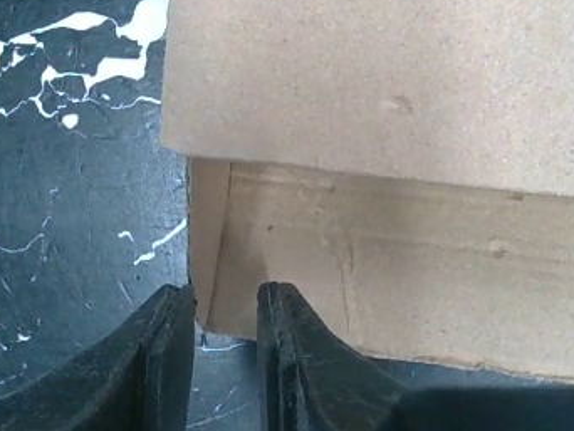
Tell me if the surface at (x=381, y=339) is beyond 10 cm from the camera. Yes
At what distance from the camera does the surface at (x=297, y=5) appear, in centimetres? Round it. 11 cm
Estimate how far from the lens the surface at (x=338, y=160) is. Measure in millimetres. 119 mm
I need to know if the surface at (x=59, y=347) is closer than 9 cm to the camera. No
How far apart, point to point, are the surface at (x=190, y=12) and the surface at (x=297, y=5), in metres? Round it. 0.02 m
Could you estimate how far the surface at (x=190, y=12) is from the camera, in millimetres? 117 mm
